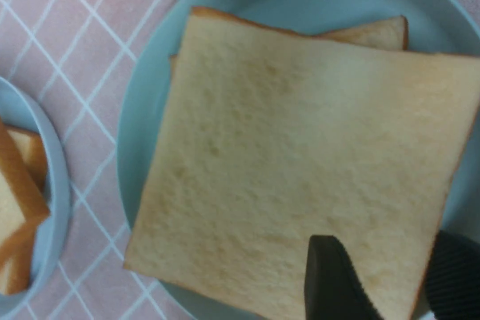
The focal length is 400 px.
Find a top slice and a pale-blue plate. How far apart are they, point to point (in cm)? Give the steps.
Top slice: pixel (316, 127), depth ≈ 15.5 cm
Pale-blue plate: pixel (445, 31), depth ≈ 16.5 cm
Difference in the image plane ≈ 6.8 cm
Depth difference = 16.5 - 15.5 = 1.0 cm
Straight-line distance = √(difference in the image plane² + depth difference²) = √(6.8² + 1.0²) = 6.9 cm
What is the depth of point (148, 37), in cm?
25.0
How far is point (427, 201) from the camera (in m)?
0.136
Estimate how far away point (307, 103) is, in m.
0.158
